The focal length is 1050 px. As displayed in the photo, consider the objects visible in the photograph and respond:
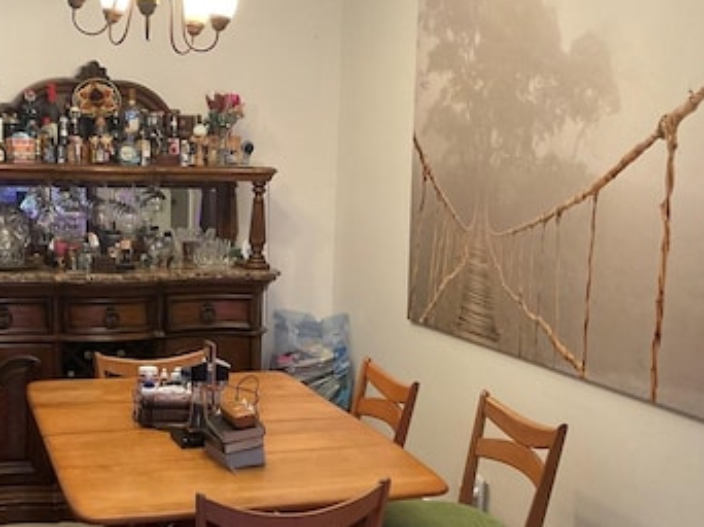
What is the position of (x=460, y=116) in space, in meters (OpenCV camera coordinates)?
(0.39, -0.54, 3.93)

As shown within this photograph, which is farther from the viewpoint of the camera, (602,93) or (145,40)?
(145,40)

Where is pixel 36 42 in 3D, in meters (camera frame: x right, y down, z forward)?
(-1.35, -0.95, 4.44)

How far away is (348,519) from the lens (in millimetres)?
2294

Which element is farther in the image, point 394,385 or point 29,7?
point 29,7

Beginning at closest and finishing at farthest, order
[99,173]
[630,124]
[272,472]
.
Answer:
[272,472], [630,124], [99,173]

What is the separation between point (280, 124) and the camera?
4909 mm

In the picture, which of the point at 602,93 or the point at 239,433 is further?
the point at 602,93

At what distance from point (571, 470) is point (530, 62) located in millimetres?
1342

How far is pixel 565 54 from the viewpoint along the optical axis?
11.1 ft

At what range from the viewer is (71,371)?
4.21m

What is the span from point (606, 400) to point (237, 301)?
1746 millimetres

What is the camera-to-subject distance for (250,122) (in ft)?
15.9

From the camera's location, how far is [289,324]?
16.1 feet

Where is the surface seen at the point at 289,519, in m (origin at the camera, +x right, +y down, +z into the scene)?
(-0.13, 0.55, 2.22)

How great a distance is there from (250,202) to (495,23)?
158 cm

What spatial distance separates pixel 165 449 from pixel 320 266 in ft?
7.84

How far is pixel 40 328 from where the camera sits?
409 centimetres

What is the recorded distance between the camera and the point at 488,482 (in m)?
3.89

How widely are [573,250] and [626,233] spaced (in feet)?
0.82

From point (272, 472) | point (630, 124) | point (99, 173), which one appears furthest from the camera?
point (99, 173)

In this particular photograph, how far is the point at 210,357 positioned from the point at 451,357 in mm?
1357

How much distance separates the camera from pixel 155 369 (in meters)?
3.33
